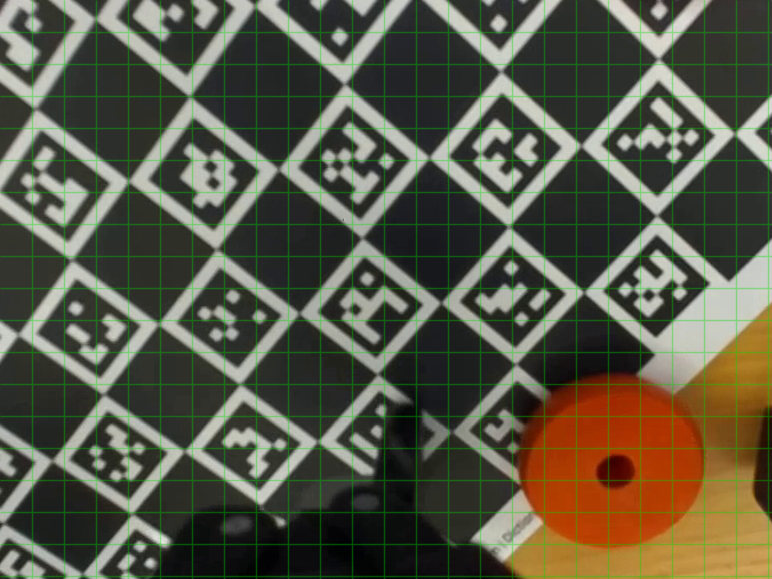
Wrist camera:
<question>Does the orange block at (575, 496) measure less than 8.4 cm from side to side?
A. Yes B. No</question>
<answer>A.</answer>
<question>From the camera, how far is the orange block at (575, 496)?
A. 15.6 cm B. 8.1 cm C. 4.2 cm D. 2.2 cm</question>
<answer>A.</answer>
